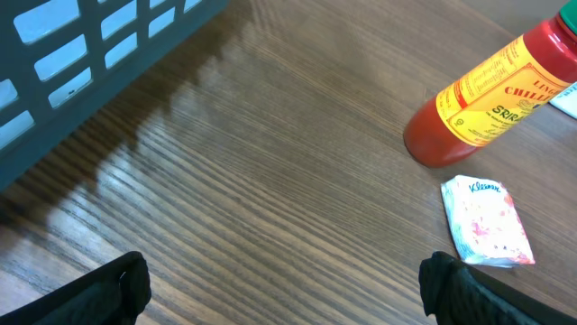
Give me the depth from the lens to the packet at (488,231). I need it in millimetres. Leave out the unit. 236
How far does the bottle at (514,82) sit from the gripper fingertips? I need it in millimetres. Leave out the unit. 206
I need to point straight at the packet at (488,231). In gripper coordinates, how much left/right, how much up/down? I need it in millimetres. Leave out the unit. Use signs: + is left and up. [-162, -81]
